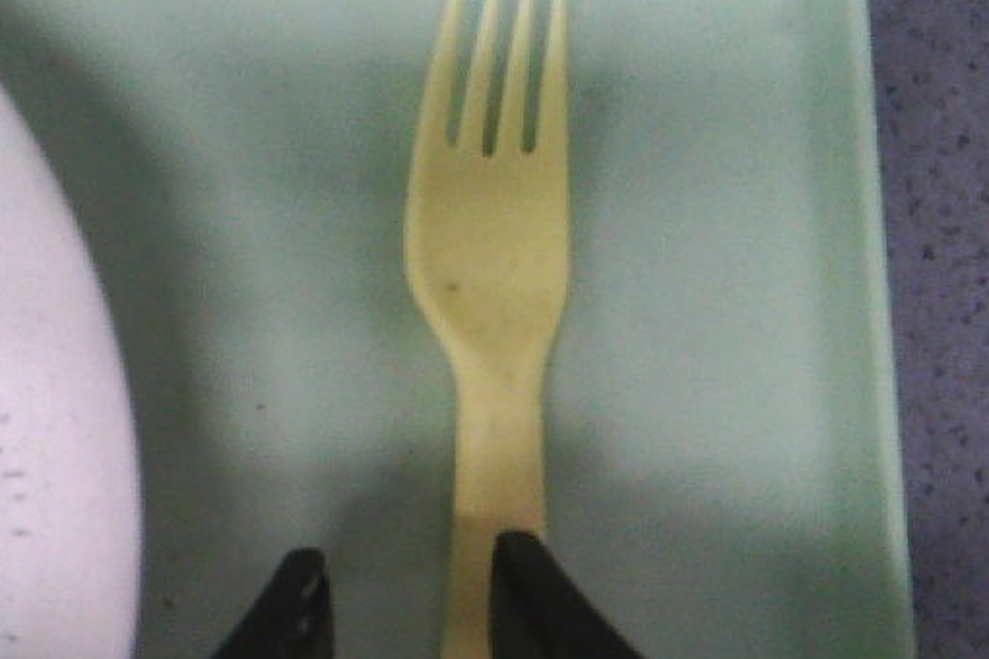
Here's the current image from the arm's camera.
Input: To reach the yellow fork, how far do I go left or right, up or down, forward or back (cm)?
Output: right: 1.0, up: 4.2 and forward: 4.5
